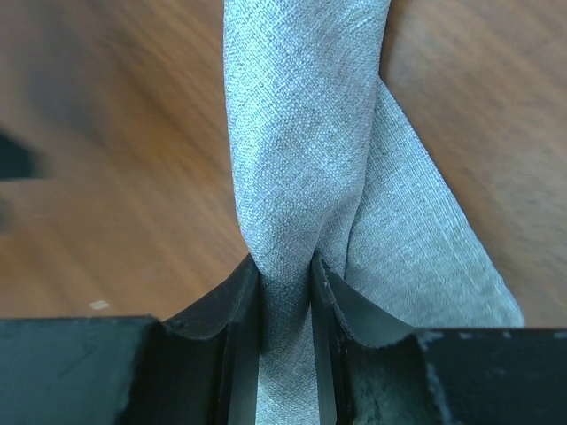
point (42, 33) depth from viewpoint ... 20.2 cm
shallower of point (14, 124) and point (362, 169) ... Point (362, 169)
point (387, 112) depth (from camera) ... 13.1 cm
